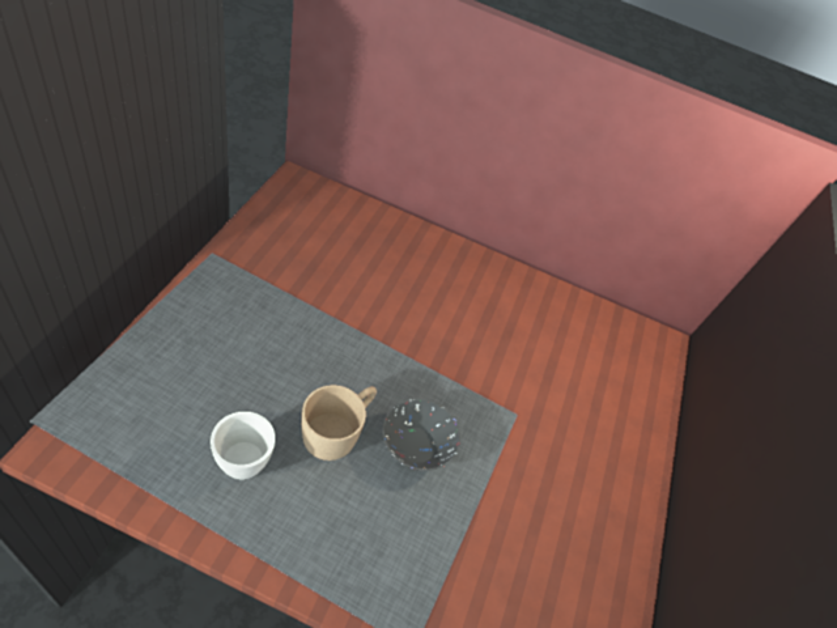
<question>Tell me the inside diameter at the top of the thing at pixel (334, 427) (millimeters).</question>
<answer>82</answer>
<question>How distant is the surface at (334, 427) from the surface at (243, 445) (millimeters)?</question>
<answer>131</answer>
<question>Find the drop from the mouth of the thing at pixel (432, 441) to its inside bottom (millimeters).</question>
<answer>37</answer>
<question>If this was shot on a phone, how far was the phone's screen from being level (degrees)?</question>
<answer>40</answer>
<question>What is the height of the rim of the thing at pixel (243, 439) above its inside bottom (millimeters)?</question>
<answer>59</answer>
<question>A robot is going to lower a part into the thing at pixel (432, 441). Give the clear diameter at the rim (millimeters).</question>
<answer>110</answer>
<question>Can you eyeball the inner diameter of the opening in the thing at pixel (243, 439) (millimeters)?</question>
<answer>73</answer>
